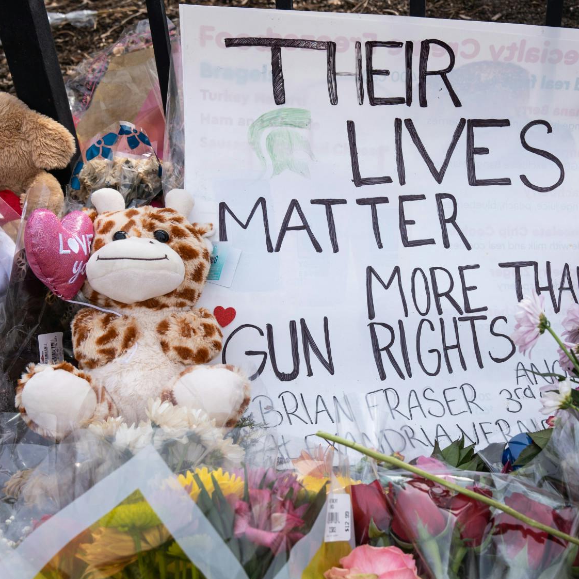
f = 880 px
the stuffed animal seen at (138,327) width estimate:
19.4cm
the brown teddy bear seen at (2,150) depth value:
107.6cm
